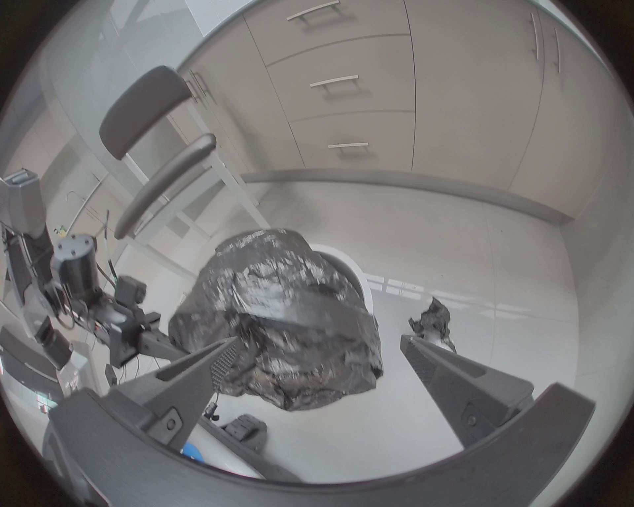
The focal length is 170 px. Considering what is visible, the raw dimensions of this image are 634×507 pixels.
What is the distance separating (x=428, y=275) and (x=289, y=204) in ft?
2.17

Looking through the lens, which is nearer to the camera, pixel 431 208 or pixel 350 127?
pixel 350 127

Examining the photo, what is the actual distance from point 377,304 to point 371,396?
24.7cm

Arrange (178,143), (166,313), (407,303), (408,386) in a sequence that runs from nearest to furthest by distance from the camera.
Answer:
(408,386)
(407,303)
(166,313)
(178,143)

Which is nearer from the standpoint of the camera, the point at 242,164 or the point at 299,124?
the point at 299,124

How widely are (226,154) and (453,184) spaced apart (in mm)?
1127

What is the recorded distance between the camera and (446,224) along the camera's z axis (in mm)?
518

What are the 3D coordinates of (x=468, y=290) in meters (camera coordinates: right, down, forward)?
(0.445, 0.109, 0.391)

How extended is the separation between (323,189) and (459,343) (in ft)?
2.61

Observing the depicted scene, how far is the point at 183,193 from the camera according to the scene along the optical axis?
34.1 centimetres

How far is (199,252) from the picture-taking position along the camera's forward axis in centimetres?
83.0

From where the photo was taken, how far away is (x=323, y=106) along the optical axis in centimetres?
45.9

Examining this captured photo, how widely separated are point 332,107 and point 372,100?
0.14 meters

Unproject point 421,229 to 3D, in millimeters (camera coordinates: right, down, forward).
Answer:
(367, -84, 539)

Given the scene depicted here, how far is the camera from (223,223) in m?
0.89

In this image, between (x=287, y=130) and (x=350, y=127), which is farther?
(x=287, y=130)

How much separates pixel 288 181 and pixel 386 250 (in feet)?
2.23

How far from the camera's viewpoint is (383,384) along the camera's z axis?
347mm

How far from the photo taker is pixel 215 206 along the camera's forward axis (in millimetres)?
1034

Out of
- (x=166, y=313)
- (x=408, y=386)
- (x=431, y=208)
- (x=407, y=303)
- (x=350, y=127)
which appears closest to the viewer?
(x=408, y=386)

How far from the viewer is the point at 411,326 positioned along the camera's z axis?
36.3 centimetres

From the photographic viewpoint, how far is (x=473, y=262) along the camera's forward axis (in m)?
0.42

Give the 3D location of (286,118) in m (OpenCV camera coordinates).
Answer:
(-0.114, -0.513, 0.536)
